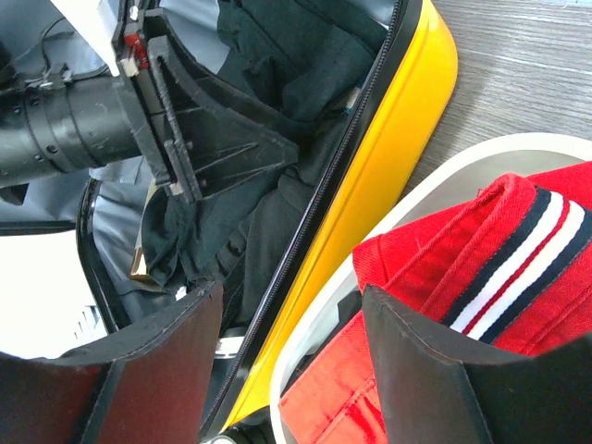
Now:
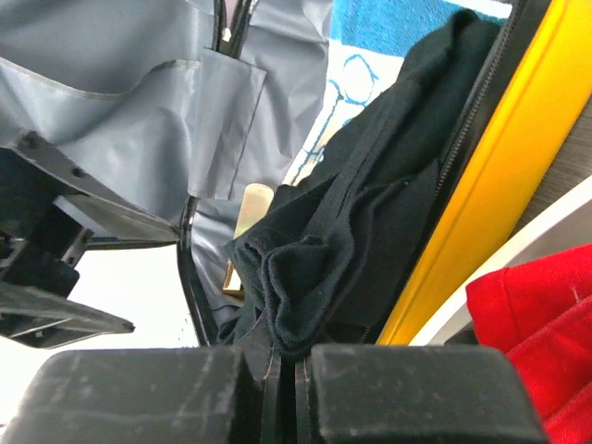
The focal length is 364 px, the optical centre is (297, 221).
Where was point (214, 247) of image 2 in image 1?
[119, 232]
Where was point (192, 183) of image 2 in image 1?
[94, 168]
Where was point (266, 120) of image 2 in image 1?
hidden
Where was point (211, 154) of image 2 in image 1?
hidden
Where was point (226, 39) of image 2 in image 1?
[133, 17]
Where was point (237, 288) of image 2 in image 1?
[145, 272]
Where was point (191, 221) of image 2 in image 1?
[92, 205]
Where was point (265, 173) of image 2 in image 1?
hidden
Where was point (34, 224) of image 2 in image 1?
out of view
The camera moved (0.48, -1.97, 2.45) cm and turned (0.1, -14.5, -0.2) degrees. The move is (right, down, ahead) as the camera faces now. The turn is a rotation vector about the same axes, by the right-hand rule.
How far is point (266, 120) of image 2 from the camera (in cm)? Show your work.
Same point in image 1: hidden, so can't triangulate
Depth ≈ 42.1 cm
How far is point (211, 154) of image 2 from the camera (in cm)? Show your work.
Same point in image 1: hidden, so can't triangulate
Depth ≈ 45.1 cm
